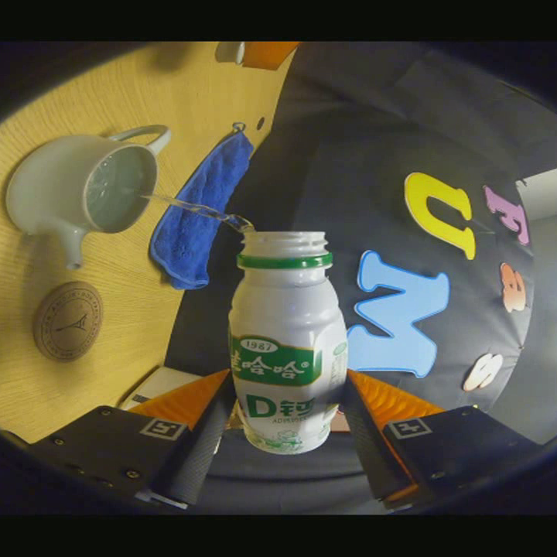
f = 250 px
1. Check whether the bottle at pixel column 288, row 354 measures more than 0.1 m from side to side.
A. Yes
B. No
B.
2. Of the bottle at pixel column 288, row 354 and the round brown coaster at pixel column 69, row 314, which is a longer way from the camera?
A. the bottle
B. the round brown coaster
B.
3. Range to the towel at pixel column 186, row 230?
A. 0.563 m
B. 0.362 m
C. 0.233 m
B.
